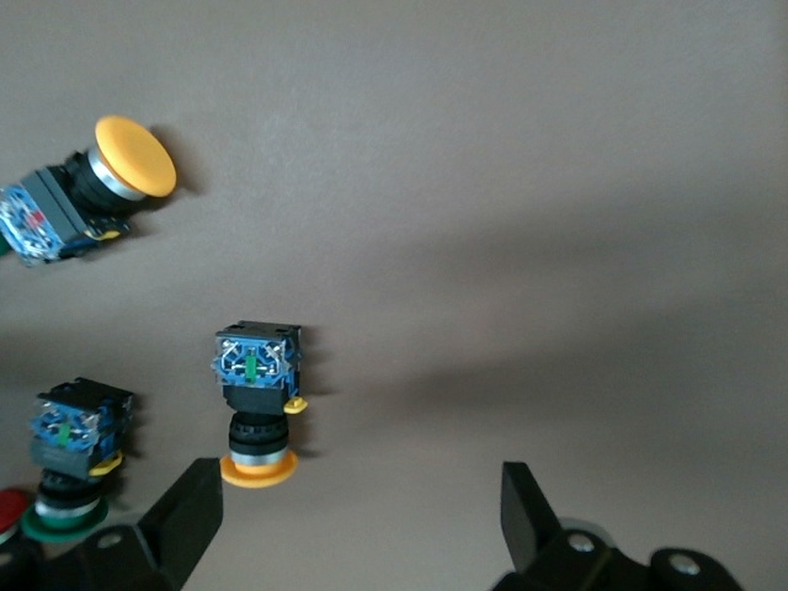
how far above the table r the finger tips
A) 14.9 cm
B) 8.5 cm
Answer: B) 8.5 cm
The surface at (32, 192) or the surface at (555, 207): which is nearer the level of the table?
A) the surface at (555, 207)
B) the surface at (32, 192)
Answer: A) the surface at (555, 207)
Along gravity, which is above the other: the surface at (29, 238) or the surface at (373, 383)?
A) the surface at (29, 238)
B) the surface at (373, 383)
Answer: A) the surface at (29, 238)
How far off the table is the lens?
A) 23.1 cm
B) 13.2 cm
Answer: A) 23.1 cm
